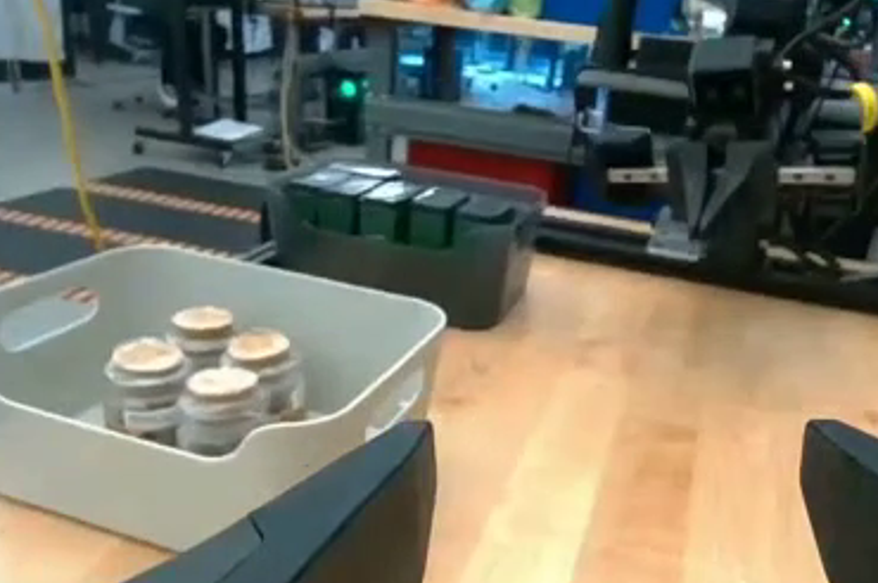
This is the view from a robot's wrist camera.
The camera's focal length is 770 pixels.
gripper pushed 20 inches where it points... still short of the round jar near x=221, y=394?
No.
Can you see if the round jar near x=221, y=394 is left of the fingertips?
Yes.
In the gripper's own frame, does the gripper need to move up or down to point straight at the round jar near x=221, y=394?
Down.
